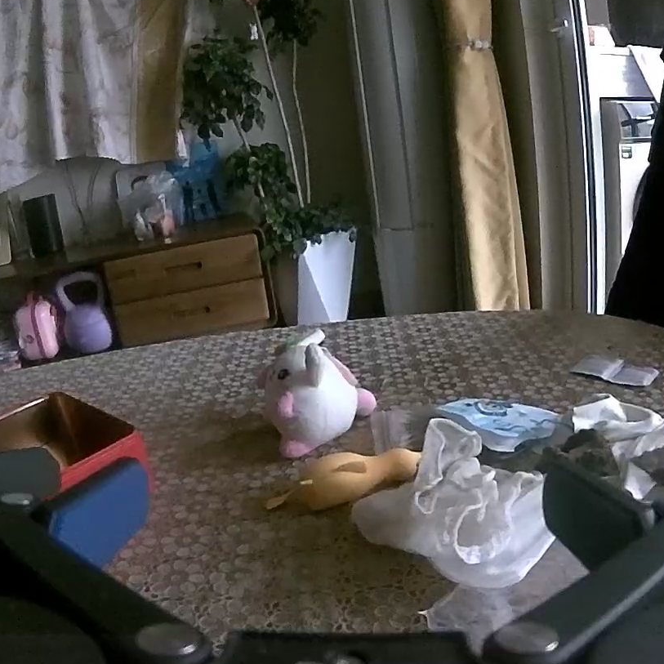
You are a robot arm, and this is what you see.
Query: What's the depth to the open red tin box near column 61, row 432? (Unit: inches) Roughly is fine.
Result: roughly 24 inches
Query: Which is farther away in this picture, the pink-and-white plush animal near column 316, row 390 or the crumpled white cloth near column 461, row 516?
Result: the pink-and-white plush animal
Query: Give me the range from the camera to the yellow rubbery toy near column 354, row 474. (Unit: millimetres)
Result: roughly 478 millimetres
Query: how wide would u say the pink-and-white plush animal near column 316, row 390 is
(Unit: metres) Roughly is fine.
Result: roughly 0.09 metres
